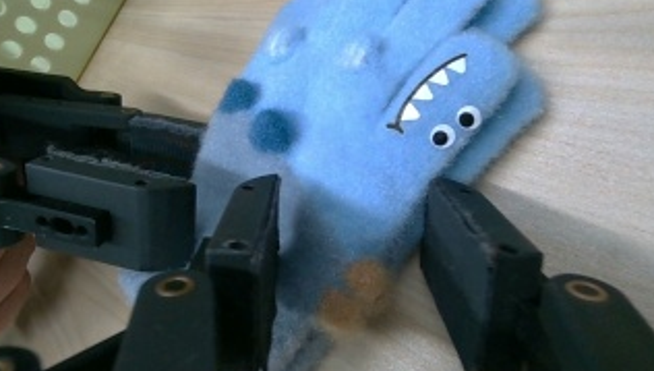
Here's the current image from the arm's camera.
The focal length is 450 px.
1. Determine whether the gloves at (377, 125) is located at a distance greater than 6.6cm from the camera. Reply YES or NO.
YES.
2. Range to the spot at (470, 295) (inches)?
~2.9in.
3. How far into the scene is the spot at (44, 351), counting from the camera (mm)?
~186mm.
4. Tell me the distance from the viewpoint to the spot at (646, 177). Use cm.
~9.3cm.
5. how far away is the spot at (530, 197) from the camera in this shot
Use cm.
~10.4cm.
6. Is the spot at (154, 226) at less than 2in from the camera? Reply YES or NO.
NO.
